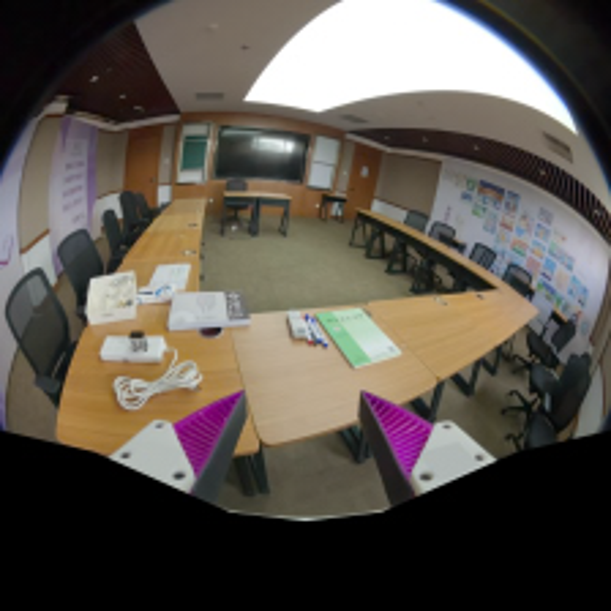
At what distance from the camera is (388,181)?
6073 mm

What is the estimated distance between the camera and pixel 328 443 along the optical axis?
118.6cm

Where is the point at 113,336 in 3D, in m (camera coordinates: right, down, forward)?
(-0.599, 0.100, 0.551)

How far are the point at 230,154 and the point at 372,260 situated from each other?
12.790 feet

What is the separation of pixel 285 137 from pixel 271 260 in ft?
11.99

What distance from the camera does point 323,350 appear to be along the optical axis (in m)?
0.74

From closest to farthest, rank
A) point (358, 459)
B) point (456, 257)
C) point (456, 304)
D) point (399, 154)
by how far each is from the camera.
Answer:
point (358, 459), point (456, 304), point (456, 257), point (399, 154)

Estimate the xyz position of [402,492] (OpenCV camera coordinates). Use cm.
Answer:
(3.6, 6.9, 6.1)

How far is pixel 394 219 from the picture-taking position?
3.89 meters

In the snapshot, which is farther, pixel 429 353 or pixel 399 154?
pixel 399 154

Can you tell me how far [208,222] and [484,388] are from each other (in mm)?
5243

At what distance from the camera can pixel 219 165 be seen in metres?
4.45

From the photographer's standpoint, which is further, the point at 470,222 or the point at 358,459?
the point at 470,222

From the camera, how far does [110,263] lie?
1.39 metres

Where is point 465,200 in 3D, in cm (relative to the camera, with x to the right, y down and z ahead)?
(345.6, -226.0, 393.9)

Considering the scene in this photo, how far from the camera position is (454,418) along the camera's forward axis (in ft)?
4.49

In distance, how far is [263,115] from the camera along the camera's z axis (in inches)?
162.08

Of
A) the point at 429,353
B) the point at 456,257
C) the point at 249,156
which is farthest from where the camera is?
the point at 249,156

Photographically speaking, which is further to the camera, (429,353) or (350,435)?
(350,435)

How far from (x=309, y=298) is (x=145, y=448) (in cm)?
242.6

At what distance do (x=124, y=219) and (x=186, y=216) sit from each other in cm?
93.6

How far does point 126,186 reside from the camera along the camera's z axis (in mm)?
3722

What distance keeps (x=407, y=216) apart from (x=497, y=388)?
12.172ft
